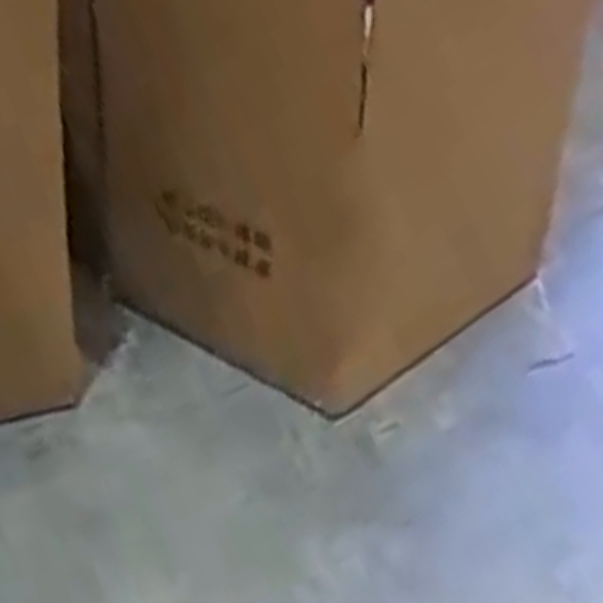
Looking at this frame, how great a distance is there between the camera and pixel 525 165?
1736 mm

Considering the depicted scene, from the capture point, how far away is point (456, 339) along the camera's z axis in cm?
169.0

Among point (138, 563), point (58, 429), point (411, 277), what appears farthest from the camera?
point (411, 277)

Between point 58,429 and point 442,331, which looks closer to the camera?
point 58,429

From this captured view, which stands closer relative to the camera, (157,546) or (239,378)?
(157,546)

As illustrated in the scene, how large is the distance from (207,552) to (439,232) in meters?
0.537

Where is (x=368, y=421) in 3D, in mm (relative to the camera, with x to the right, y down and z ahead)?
(79, 142, 1526)

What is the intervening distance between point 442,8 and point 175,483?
587mm

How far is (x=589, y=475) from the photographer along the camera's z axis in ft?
4.826

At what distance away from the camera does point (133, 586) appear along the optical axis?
1.308 meters

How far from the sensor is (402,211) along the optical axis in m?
1.571

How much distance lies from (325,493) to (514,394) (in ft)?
0.942

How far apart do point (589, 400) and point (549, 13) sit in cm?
46.5

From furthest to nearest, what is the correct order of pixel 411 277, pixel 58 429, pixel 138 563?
pixel 411 277, pixel 58 429, pixel 138 563

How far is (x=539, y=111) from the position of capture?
1.686m

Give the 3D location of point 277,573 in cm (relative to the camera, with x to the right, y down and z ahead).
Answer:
(-2.5, 28.5, 134.2)

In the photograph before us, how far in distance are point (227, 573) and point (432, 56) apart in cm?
59.9

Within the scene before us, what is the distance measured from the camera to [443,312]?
176.4 centimetres

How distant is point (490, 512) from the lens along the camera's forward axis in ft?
4.696

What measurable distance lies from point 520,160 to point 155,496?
67.8 centimetres

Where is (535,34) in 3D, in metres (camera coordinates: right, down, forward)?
(0.277, -0.319, 1.578)

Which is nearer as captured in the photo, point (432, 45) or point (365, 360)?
point (432, 45)

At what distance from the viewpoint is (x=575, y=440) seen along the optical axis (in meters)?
1.518
